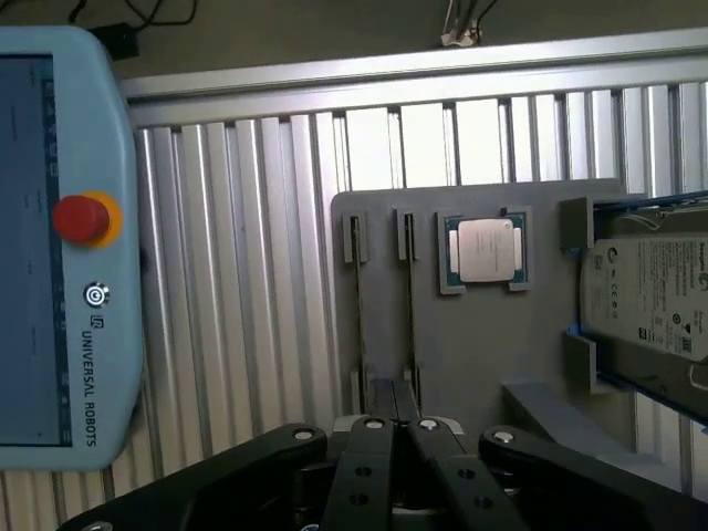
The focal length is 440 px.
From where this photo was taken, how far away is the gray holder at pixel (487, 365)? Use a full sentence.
In camera coordinates, the gray holder at pixel (487, 365) has a depth of 312 mm.
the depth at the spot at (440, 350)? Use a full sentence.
The spot at (440, 350) sits 313 mm from the camera.
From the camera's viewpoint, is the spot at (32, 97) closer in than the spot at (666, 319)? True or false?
false
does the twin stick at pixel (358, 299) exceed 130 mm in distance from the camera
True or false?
true
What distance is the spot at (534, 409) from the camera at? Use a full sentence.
From the viewpoint of this photo, the spot at (534, 409) is 264 mm away.
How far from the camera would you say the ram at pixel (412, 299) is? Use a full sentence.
The ram at pixel (412, 299) is at a depth of 306 mm.
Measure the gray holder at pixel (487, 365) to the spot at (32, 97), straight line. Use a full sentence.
The gray holder at pixel (487, 365) and the spot at (32, 97) sit about 355 mm from each other.
